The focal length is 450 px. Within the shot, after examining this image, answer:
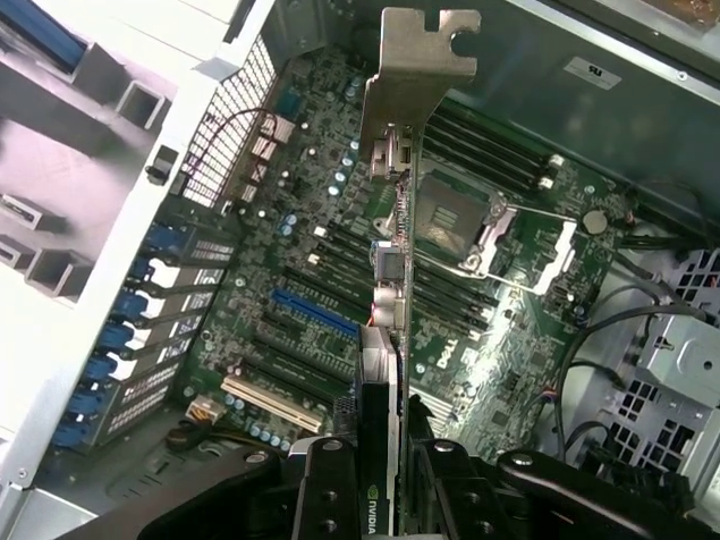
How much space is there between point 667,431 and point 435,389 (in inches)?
6.61

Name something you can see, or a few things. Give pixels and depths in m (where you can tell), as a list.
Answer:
- gpu (383, 338)
- empty processor socket (450, 220): 0.368 m
- motherboard (497, 372): 0.367 m

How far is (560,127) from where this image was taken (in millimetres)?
337

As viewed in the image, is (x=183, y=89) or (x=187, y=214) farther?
(x=187, y=214)

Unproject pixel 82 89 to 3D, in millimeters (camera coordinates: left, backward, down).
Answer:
(223, -355, -145)

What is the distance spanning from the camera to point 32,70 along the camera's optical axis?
0.382 meters

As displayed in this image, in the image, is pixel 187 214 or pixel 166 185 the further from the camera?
pixel 187 214

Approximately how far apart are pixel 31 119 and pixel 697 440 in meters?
0.496

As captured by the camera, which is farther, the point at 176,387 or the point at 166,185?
the point at 176,387

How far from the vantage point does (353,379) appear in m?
0.364

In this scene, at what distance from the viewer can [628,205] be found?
0.370 m

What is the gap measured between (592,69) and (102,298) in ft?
0.966

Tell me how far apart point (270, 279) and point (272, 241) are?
0.032m

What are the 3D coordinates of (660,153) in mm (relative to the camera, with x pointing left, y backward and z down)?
(-207, -305, -80)

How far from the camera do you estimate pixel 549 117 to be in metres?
0.331

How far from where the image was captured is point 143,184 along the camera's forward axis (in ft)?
0.717

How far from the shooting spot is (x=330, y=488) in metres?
0.087

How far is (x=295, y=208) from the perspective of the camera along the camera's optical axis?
1.206ft
